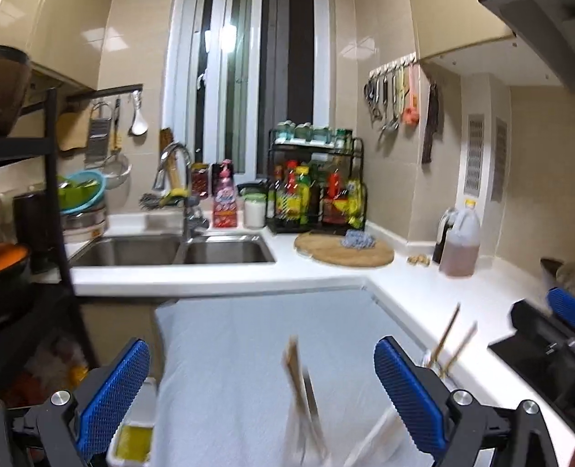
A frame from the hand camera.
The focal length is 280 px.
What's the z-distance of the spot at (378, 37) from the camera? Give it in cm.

It's 94.7 cm away.

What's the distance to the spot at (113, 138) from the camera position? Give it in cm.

Estimated at 99.0 cm.

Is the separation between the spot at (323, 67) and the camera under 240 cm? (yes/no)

yes

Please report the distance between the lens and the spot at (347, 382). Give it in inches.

Estimated at 16.6 in.

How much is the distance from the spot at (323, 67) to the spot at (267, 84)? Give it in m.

About 0.294 m, straight-line.

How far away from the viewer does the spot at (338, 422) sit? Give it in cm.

It's roughly 33.6 cm from the lens.

